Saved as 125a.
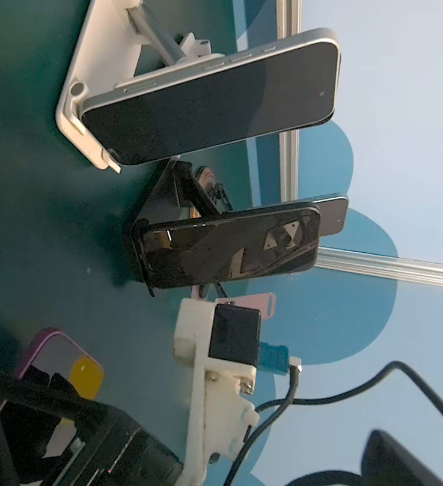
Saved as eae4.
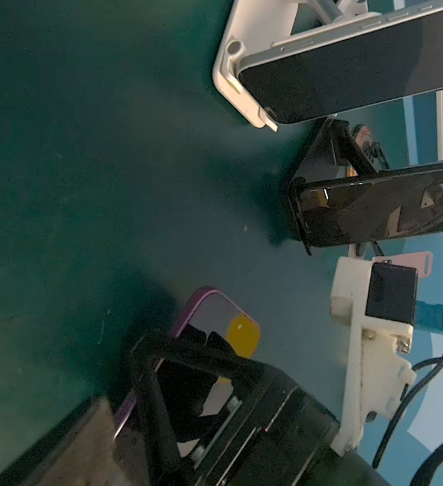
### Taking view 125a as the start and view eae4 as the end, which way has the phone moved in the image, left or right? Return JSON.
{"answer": "right"}

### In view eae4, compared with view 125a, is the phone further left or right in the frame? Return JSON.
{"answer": "right"}

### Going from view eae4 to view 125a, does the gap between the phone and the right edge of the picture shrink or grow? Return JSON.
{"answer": "grow"}

